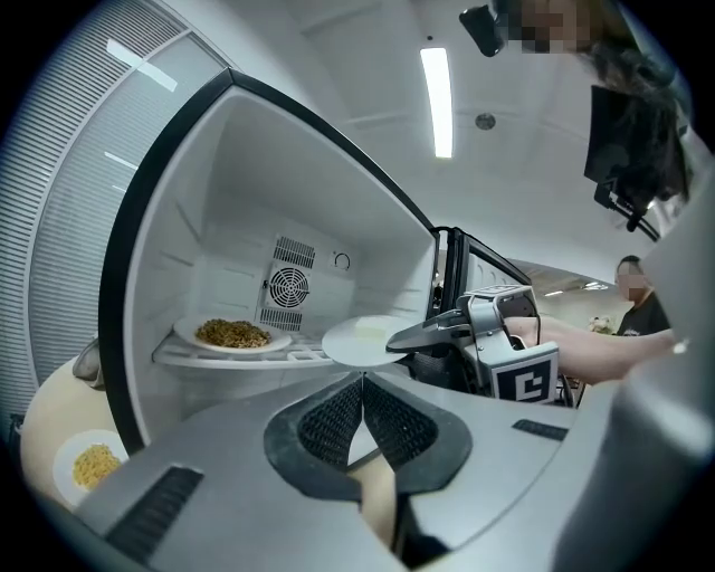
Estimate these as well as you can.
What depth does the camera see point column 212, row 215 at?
8.4 inches
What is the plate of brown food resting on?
It is resting on the white shelf inside the open compartment.
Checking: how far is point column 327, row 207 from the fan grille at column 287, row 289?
6.9 inches
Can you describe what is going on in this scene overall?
A gripper camera looks into an open fridge-like compartment with a light interior and a dark-edged frame, where a plate of brown food sits on a shelf. Another gripper, with a person's arm behind it, is holding a white plate with a pale block on it at the compartment. A further plate of yellow food is outside at the lower left, and people are partly visible on the right.
